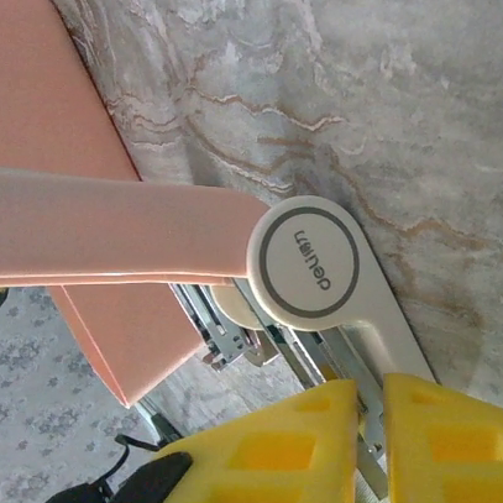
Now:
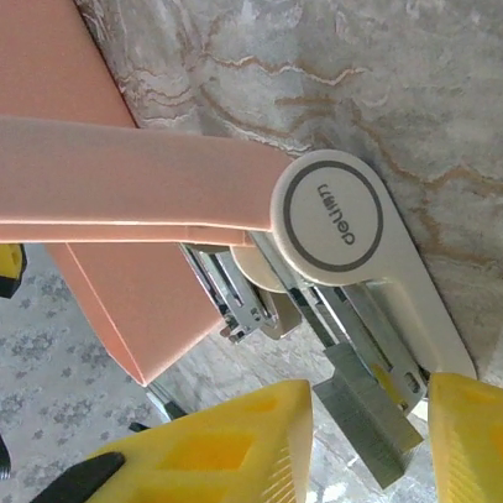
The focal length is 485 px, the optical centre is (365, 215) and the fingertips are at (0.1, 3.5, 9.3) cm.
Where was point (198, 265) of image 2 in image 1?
[181, 291]
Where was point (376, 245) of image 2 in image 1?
[351, 290]
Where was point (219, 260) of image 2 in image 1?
[201, 289]
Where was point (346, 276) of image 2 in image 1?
[321, 321]
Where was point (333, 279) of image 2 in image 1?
[307, 325]
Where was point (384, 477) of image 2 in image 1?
out of view
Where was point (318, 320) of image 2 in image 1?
[295, 358]
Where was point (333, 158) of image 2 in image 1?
[310, 204]
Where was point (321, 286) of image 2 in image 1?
[296, 330]
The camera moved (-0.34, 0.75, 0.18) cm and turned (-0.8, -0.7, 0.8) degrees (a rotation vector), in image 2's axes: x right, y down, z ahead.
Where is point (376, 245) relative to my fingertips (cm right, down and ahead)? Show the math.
Match in image 1: (351, 290)
Lens distortion: small
Corrected for the turn = (351, 290) rotated by (0.8, 0.7, -0.8) degrees = (358, 283)
Disparity in y = 283 - 245 = 38 px
Pixels from centre = 283 - 215 = 68 px
Depth = (focal length × move down - pixels from centre × move ahead) / disparity = (485 × 0.75 - 68 × 0.18) / 38 = (363.75 - 12.24) / 38 = 351.51 / 38 = 9.3 cm
Right of the camera = (x - centre x) × depth / focal length = (376 - 365) × 9.3 / 485 = 0.2 cm
Down from the camera = (y - centre y) × depth / focal length = (245 - 215) × 9.3 / 485 = 0.6 cm
From the fingertips = (right, down, depth) - fingertips = (0.2, 0.6, 9.3) - (0.1, 3.5, 9.3) = (0.1, -2.9, 0.0) cm
Between the fingers? no
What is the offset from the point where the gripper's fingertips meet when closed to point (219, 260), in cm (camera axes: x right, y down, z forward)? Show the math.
Match in image 1: (201, 289)
Lens distortion: small
Corrected for the turn = (201, 289) rotated by (0.8, 0.7, -0.8) degrees = (209, 284)
Disparity in y = 284 - 260 = 24 px
Pixels from centre = 284 - 215 = 69 px
Depth = (focal length × move down - pixels from centre × move ahead) / disparity = (485 × 0.75 - 69 × 0.18) / 24 = (363.75 - 12.42) / 24 = 351.33 / 24 = 14.6 cm
Right of the camera = (x - centre x) × depth / focal length = (219 - 365) × 14.6 / 485 = -4.4 cm
Down from the camera = (y - centre y) × depth / focal length = (260 - 215) × 14.6 / 485 = 1.4 cm
From the fingertips = (right, down, depth) - fingertips = (-4.4, 1.4, 14.6) - (0.1, 3.5, 9.3) = (-4.5, -2.1, 5.3) cm
Between the fingers? no
